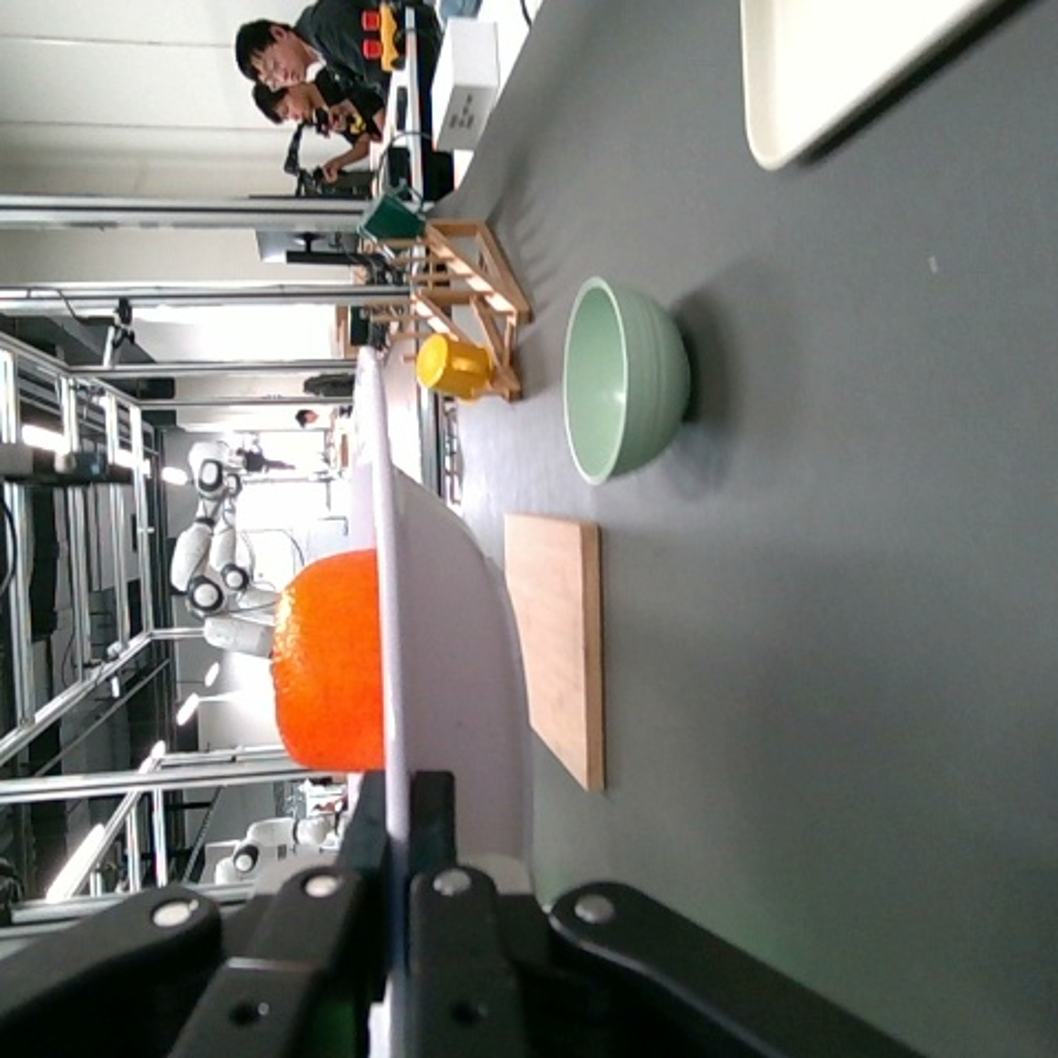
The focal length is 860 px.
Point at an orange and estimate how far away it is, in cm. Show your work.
Pixel: (333, 664)
Endpoints: (327, 558), (327, 770)
Size in the image = 770 - 558 = 212 px
True size ~ 5.4 cm
Depth = focal length * true size / size in the image = 860 * 5.4 / 212 = 21.9 cm
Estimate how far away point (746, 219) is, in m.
0.467
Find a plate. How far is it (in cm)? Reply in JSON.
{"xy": [452, 629], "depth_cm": 17.7}
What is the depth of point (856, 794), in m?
0.385
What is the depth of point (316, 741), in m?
0.212
